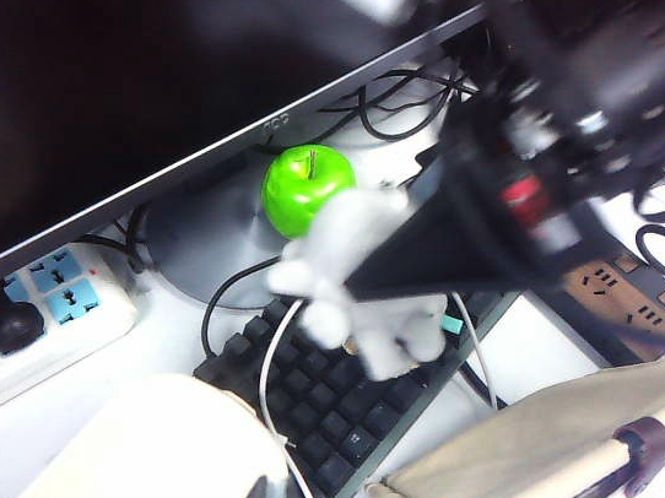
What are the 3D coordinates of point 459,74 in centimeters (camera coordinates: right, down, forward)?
(15.0, -20.7, 66.9)

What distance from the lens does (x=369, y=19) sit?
1.328 ft

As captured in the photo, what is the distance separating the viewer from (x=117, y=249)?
487mm

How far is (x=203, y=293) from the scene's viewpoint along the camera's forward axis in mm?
460

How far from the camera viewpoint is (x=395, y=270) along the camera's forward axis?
21.4 centimetres

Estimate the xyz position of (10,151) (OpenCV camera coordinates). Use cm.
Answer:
(-16.3, -4.9, 28.4)

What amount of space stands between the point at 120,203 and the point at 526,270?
259 mm

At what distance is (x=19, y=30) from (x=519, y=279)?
0.24 meters

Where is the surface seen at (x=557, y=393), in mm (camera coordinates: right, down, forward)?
(140, 90, 347)

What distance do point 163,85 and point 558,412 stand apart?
293mm

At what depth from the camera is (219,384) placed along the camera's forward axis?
37.5 centimetres

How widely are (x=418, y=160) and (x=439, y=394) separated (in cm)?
25.9

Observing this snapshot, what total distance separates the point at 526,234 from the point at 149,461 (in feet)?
0.85

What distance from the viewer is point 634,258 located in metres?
0.45

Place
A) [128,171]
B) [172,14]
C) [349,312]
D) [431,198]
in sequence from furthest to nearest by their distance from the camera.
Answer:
1. [128,171]
2. [172,14]
3. [349,312]
4. [431,198]

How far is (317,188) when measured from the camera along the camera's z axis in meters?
0.44

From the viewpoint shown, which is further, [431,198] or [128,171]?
[128,171]

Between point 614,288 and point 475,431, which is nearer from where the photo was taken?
point 475,431

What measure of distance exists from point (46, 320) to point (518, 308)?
0.37 m

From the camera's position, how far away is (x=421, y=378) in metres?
0.39

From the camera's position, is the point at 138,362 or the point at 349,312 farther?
the point at 138,362

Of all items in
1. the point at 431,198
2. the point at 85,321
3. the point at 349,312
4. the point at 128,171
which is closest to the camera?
the point at 431,198

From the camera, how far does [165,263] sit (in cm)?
47.9
